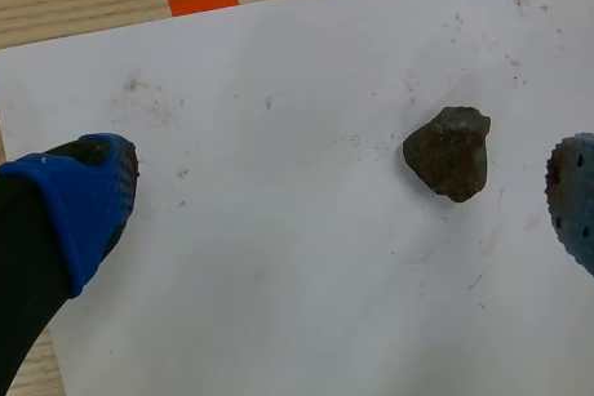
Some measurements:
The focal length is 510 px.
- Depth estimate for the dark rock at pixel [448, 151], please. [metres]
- Looks like 0.14 m.
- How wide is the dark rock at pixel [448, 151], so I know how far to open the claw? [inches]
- 1 in or so.
